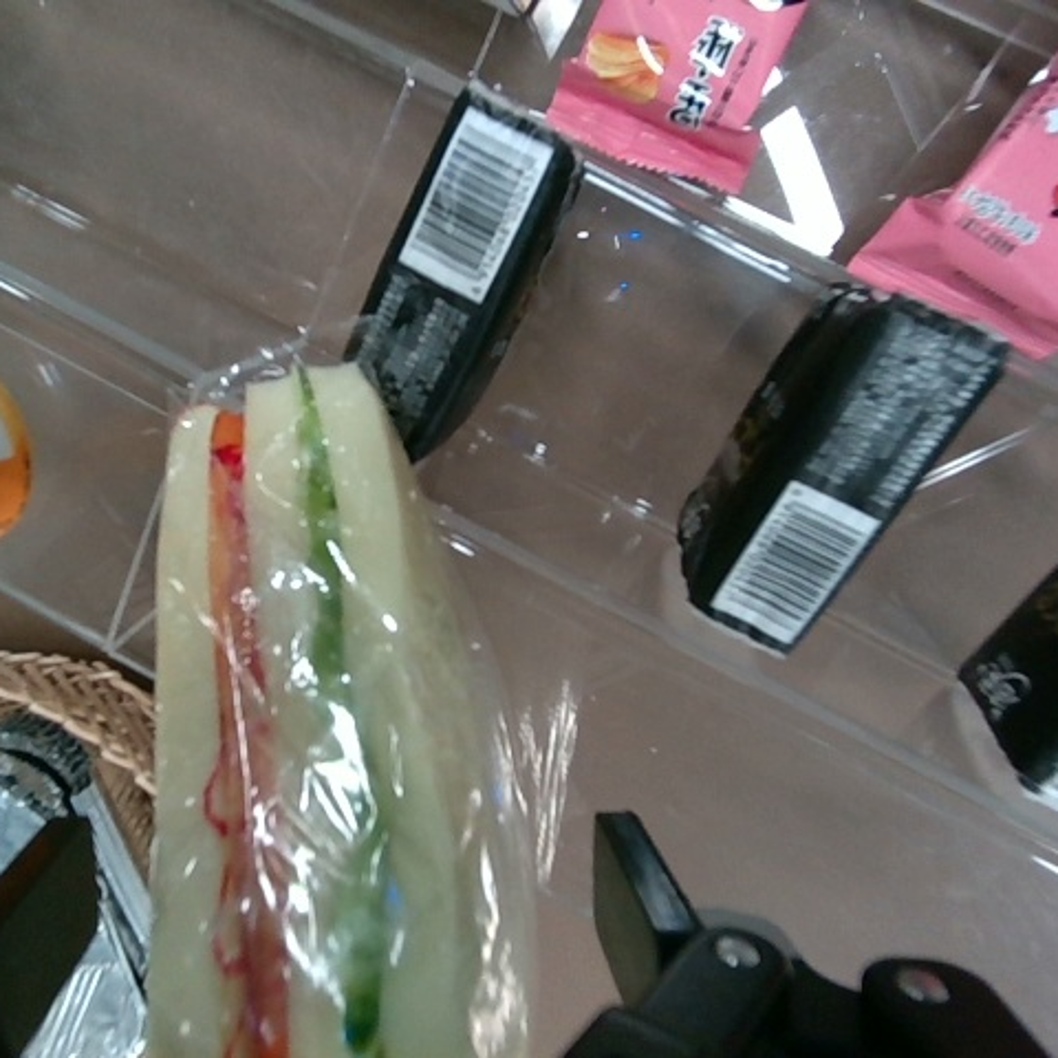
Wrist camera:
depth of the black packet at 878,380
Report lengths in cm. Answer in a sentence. The black packet at 878,380 is at a depth of 16.1 cm.
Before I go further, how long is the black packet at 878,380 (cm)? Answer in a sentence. At full length, the black packet at 878,380 measures close to 7.4 cm.
